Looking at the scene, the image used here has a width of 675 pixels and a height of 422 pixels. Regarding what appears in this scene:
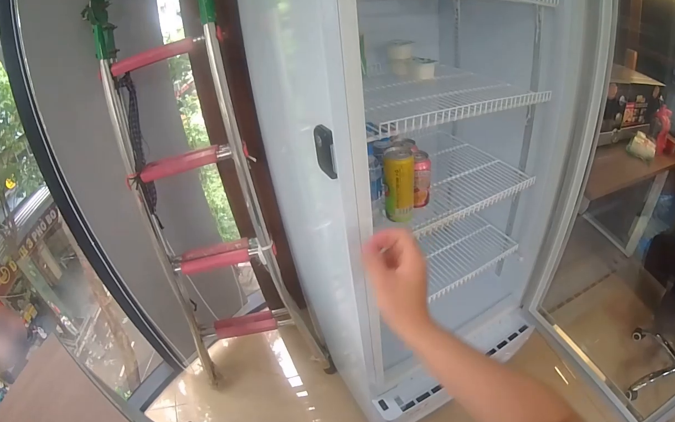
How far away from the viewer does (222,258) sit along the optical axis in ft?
3.208

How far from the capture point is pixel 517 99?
582 millimetres

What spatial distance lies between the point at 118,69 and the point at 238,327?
0.902 m

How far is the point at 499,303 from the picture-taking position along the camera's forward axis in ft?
3.214

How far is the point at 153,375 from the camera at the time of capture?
1.225m

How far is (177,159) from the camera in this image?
2.649 feet

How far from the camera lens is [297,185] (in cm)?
91.3

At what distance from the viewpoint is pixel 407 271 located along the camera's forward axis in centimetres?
41.3

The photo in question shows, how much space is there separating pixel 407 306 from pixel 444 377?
108 mm

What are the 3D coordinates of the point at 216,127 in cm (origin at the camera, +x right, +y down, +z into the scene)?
(-31.9, -22.2, 83.7)

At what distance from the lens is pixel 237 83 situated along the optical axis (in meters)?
0.918

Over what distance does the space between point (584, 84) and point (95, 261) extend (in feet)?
4.779

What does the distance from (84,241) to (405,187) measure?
0.998 metres

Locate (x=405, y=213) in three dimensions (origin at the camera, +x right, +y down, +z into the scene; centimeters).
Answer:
(13.4, 0.4, 66.7)

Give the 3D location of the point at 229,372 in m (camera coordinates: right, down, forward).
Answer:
(-0.459, 0.653, 1.236)

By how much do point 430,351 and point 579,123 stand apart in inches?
23.85

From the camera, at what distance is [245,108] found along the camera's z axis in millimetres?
990
